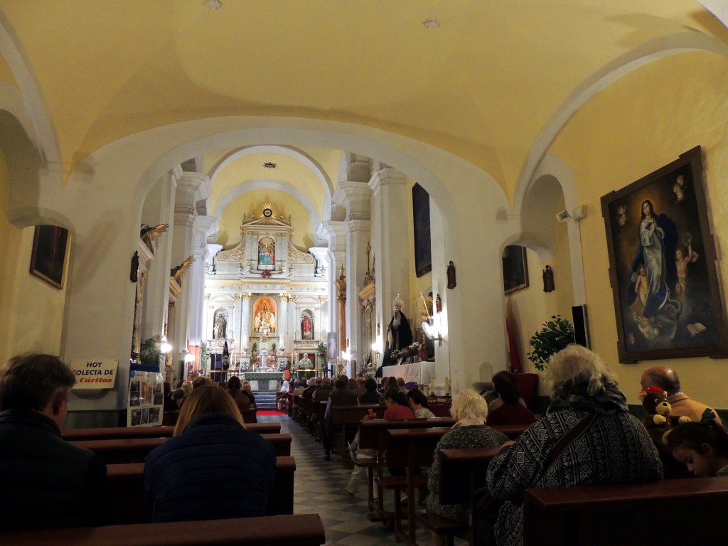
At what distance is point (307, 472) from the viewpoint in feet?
22.0

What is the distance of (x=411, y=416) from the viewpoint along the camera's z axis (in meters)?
5.40

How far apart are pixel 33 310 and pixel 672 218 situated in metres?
7.22

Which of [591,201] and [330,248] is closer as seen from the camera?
[591,201]

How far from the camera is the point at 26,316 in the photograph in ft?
22.3

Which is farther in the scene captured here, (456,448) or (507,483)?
(456,448)

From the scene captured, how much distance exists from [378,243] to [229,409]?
488 inches

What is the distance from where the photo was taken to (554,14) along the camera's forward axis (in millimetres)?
5531

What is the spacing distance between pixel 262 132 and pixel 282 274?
2056 centimetres

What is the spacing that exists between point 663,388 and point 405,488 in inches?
74.7

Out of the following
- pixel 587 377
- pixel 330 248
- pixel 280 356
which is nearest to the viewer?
pixel 587 377

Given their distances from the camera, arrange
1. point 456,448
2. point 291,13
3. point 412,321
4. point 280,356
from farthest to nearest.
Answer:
1. point 280,356
2. point 412,321
3. point 291,13
4. point 456,448

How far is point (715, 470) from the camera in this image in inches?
83.5

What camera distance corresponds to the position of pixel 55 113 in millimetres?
6473

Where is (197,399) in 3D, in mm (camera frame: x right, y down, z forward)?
(-658, 501, 2215)

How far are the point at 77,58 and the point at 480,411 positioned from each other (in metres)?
5.55

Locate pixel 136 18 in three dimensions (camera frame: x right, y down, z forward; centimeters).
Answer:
(-234, -263, 579)

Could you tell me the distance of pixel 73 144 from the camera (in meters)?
6.85

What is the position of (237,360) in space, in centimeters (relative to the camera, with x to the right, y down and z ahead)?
(-596, 412, 2633)

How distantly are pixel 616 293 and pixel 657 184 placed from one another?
1.23 meters

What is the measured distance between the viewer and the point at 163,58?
6.42 metres

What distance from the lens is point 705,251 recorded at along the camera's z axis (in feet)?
15.4
